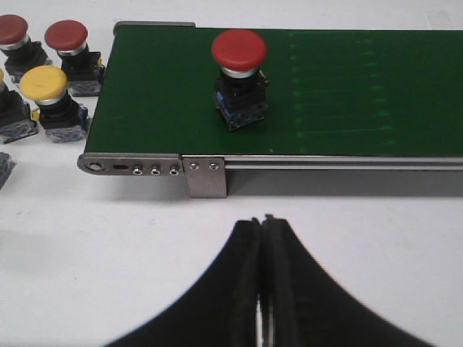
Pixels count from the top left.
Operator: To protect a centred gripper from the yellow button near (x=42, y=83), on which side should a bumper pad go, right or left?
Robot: left
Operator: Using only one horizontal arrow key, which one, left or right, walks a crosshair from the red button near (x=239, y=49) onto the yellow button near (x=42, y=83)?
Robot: left
